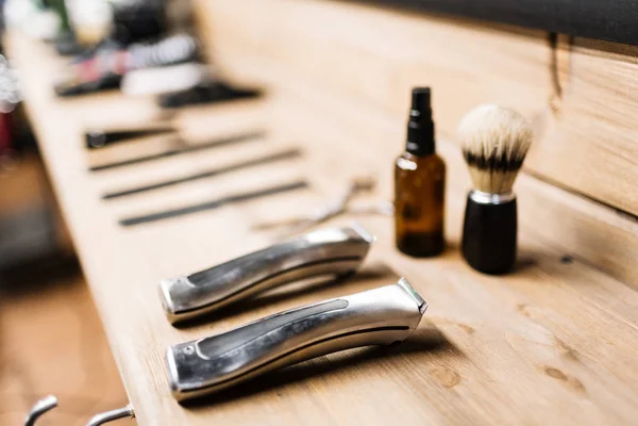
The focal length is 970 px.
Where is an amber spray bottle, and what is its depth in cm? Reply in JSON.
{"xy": [420, 183], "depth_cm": 71.0}
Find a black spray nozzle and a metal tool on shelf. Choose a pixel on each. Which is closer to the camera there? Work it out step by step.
Black spray nozzle: pixel (420, 123), depth ≈ 67.8 cm
Metal tool on shelf: pixel (294, 338), depth ≈ 58.2 cm
Depths: 58.2 < 67.8
Closer to the camera: metal tool on shelf
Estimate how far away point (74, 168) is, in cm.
96.6
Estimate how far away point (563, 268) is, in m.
0.696
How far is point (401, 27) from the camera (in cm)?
94.1
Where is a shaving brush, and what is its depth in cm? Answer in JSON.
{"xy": [492, 185], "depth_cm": 65.7}
